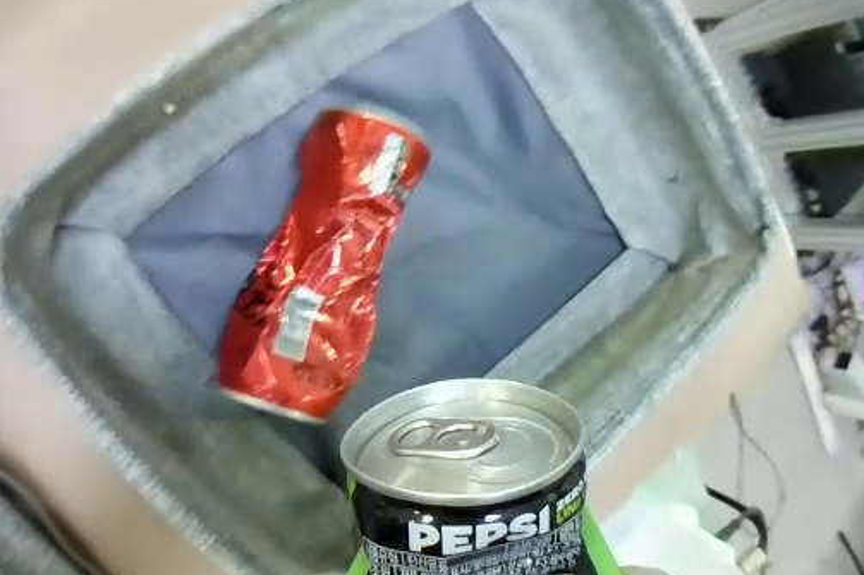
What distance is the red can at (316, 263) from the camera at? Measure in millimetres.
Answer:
Around 234 mm.
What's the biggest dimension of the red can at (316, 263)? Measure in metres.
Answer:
Around 0.120 m.
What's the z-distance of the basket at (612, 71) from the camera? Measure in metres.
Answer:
Around 0.292 m.
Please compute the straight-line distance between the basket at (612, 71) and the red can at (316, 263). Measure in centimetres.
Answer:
Around 18.8 cm.
